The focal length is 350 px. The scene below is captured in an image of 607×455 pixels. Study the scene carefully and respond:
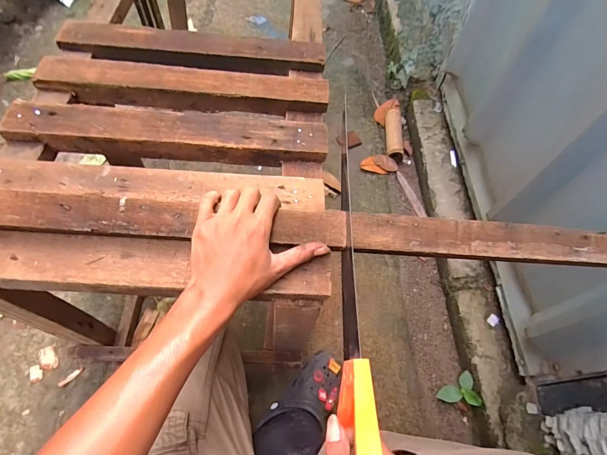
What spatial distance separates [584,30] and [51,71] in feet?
2.85

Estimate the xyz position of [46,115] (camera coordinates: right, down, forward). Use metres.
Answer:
(-0.372, -0.163, 0.498)

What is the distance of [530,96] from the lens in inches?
27.84

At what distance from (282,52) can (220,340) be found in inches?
19.65

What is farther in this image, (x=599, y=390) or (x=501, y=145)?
(x=501, y=145)

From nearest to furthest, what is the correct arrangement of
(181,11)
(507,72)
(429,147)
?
(507,72), (429,147), (181,11)

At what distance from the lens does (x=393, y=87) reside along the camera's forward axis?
124.1 cm

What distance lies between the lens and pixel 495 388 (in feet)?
2.37

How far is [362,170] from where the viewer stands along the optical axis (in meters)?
1.05

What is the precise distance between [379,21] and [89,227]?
147.8 centimetres

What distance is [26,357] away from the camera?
724 mm

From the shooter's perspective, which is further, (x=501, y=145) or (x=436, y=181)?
(x=436, y=181)

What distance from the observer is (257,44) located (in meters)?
0.62

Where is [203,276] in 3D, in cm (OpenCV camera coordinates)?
(-10.2, 4.9, 35.4)

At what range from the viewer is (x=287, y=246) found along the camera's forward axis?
393mm

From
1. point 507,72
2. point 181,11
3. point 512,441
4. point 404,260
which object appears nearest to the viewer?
point 512,441

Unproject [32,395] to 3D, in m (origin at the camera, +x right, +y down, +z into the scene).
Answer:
(-0.546, 0.339, 0.694)

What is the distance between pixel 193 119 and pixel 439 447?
24.22 inches

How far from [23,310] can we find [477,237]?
1.949 feet

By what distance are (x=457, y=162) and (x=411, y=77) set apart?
373 millimetres

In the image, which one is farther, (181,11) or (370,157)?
(181,11)

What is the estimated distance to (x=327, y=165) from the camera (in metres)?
1.04

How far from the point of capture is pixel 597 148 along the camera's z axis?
1.816 ft
